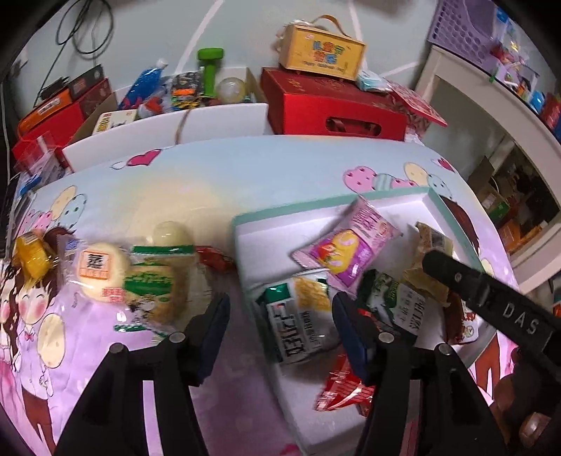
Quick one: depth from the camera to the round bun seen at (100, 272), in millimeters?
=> Somewhere near 135 mm.
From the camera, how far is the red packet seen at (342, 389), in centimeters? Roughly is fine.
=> Roughly 11 cm.
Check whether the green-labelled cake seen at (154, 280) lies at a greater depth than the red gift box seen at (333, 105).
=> No
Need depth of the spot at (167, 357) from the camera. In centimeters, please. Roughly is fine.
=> About 6 cm.
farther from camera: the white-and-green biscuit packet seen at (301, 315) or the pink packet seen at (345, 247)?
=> The pink packet is more distant.
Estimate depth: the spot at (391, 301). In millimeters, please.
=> Around 165 mm.
